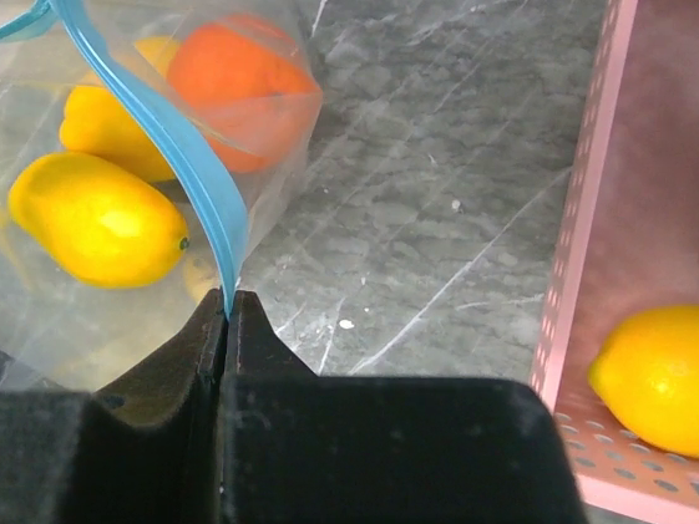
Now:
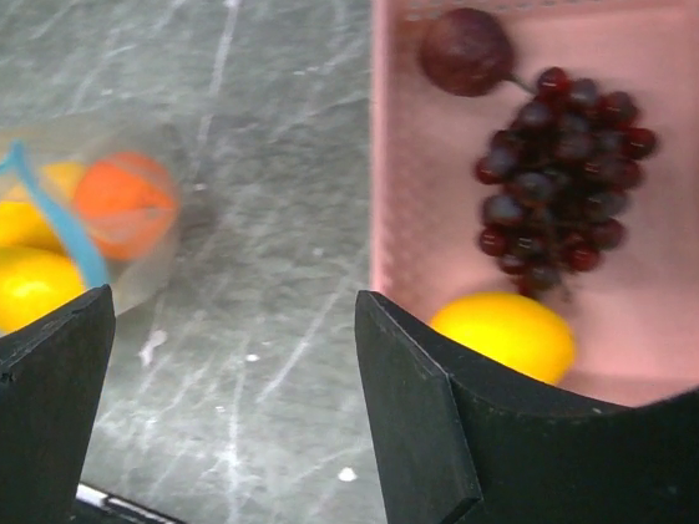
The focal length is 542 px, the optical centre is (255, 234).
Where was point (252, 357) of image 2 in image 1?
[346, 324]
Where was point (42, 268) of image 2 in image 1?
[97, 190]
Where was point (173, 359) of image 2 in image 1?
hidden
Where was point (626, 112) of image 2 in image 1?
out of view
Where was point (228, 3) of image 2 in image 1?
out of view
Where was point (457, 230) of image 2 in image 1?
[665, 205]
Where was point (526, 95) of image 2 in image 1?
out of view
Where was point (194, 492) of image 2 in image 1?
hidden
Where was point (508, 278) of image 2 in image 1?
out of view
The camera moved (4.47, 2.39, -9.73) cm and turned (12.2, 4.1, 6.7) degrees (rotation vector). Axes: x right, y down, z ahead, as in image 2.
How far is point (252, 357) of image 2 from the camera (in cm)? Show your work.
Same point in image 1: (346, 324)
Lens distortion: small
Corrected for the turn = (346, 324) rotated by (-12.2, -4.1, -6.7) degrees = (328, 437)
Disparity in y = 437 - 357 = 80 px
Pixels from centre = 437 - 234 = 203 px
Depth = (focal length · move down - pixels from centre · move ahead) / disparity = (542 · 2.39 - 203 · (-9.73)) / 80 = (1295.38 - (-1975.19)) / 80 = 3270.57 / 80 = 40.9 cm
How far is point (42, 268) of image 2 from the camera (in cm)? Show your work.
Same point in image 1: (97, 190)
Lens distortion: small
Corrected for the turn = (97, 190) rotated by (-12.2, -4.1, -6.7) degrees = (55, 328)
Disparity in y = 328 - 268 = 60 px
Pixels from centre = 328 - 234 = 94 px
Depth = (focal length · move down - pixels from centre · move ahead) / disparity = (542 · 2.39 - 94 · (-9.73)) / 60 = (1295.38 - (-914.62)) / 60 = 2210 / 60 = 36.8 cm
